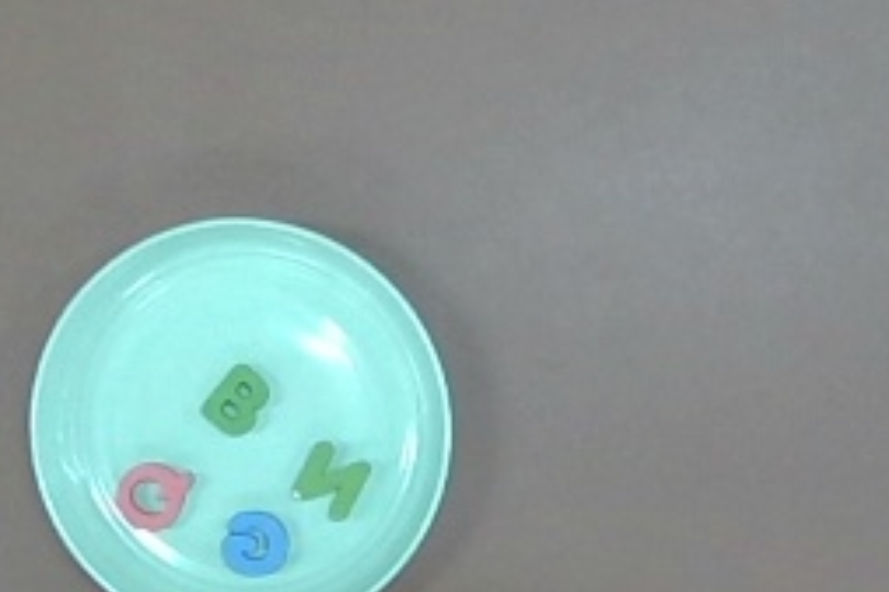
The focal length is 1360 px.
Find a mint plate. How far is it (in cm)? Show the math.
Location: (243, 281)
Endpoints: (29, 429), (453, 429)
Size in the image = 453 - 29 = 424 px
Actual size ≈ 20.0 cm
Depth = focal length * actual size / size in the image = 1360 * 20.0 / 424 = 64.2 cm
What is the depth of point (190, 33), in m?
0.645
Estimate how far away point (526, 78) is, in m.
0.646
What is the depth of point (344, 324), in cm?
65.2
